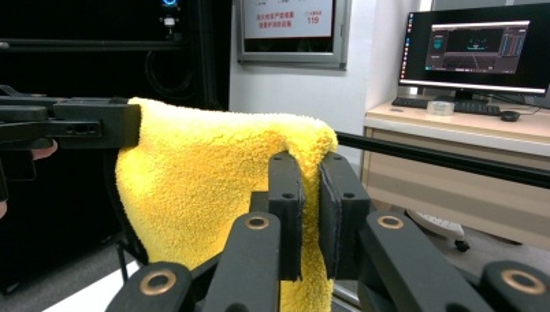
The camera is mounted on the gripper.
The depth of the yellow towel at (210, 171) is 14 cm.
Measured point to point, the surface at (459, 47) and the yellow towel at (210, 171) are 159 cm apart.
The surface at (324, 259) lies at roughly 9 cm from the camera.
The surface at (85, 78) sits 117 cm from the camera.
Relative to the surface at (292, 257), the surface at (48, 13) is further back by 94 cm.
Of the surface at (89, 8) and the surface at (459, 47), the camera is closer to the surface at (89, 8).
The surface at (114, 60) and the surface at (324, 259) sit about 141 cm from each other.
